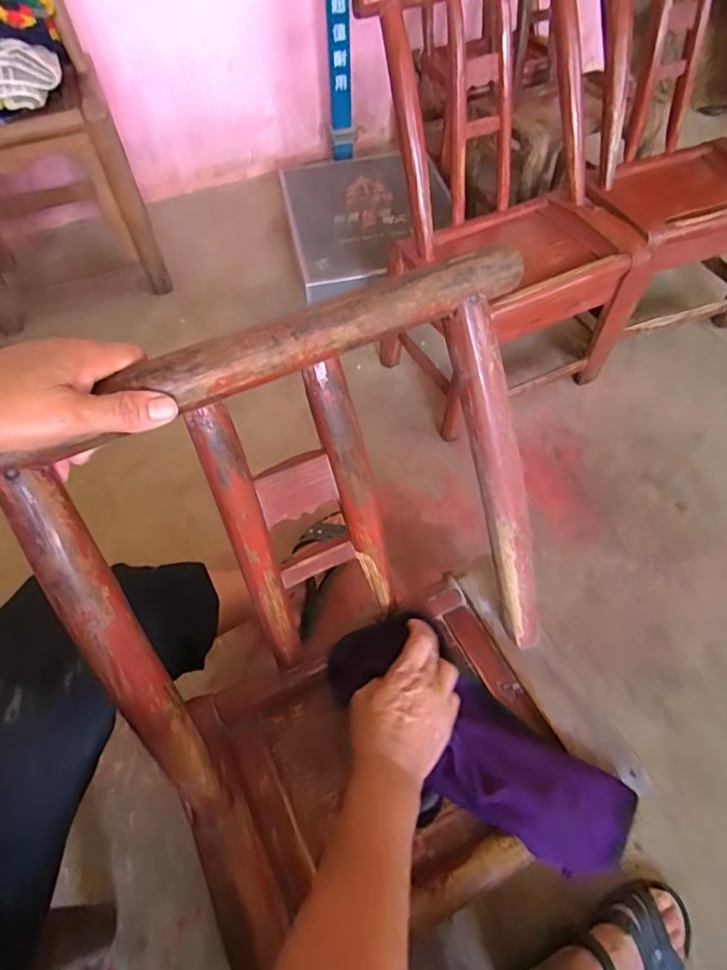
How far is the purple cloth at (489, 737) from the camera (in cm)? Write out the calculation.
Endpoints: (343, 638), (616, 866)
True span ≈ 33.6 cm
Span in the image = √((616 − 343)² + (866 − 638)²) = 356 px
Focal length ≈ 530 px
Depth = focal length × true span / span in the image = 530 × 33.6 / 356 = 50.0 cm
